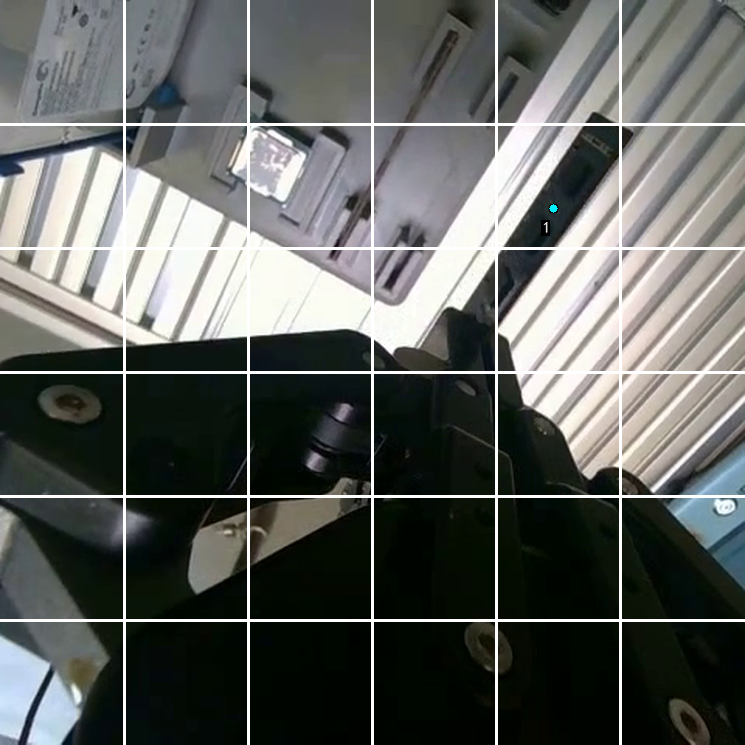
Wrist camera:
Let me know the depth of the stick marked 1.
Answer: 5.6 inches
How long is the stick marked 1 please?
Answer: 2.2 inches
